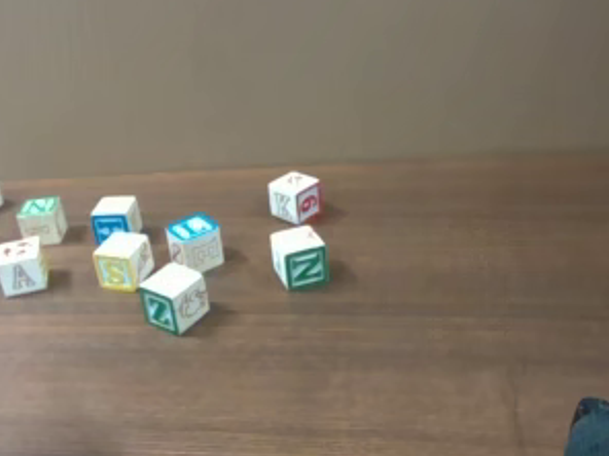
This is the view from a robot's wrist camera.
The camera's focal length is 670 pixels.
(1) Does the pale wooden cube at pixel (124, 261) measure narrower than 20 mm?
Solution: no
(2) Does the pale wooden cube at pixel (124, 261) have to move left or right to be centred horizontally in the picture?
Solution: right
(3) To sit in the horizontal centre of the image, should the green-faced cube at pixel (194, 231) move right or left?
Solution: right
